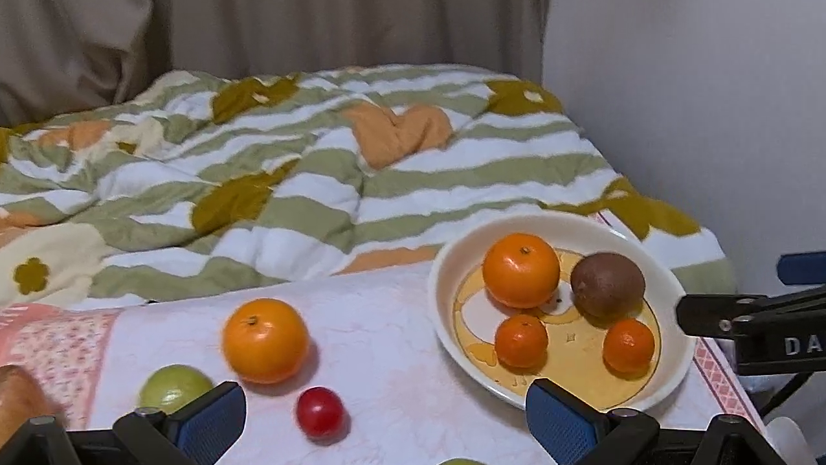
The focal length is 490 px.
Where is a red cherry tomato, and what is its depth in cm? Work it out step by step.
Location: (322, 412)
Edge pixels: (320, 386), (320, 438)
Size in the image = 438 - 386 = 52 px
Actual size ≈ 3.1 cm
Depth = focal length × actual size / size in the image = 490 × 3.1 / 52 = 29.2 cm
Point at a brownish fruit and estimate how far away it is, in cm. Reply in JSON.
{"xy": [1, 406], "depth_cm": 23.1}
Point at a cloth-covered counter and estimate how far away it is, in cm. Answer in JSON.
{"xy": [387, 318], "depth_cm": 35.9}
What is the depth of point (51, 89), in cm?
106.3
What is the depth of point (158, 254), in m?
0.70
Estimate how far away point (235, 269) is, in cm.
61.0
